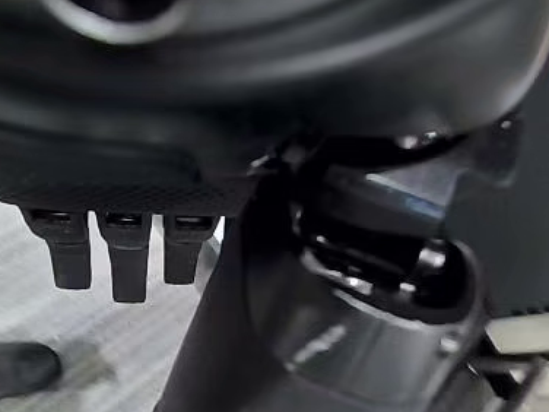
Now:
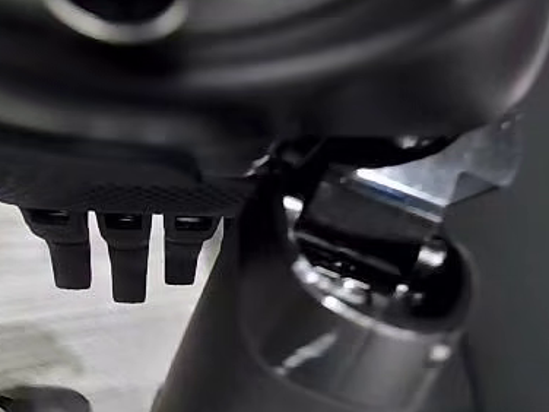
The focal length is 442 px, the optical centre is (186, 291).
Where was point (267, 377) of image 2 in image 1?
on the gripper
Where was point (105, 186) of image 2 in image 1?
on the gripper
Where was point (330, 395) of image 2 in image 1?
on the gripper
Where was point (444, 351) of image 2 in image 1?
on the gripper
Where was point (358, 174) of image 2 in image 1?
moved
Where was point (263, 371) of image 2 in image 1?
on the gripper
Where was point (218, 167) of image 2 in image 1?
on the gripper
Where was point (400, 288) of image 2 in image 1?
on the gripper
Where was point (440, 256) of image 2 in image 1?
on the gripper
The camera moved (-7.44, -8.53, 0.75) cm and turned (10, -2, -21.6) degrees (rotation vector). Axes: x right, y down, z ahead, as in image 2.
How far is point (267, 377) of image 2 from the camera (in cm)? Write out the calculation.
In image 1: it moves with the camera, so can't triangulate
Estimated depth: about 6.5 cm
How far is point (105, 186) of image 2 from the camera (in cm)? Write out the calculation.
In image 1: it moves with the camera, so can't triangulate
Estimated depth: about 7.2 cm
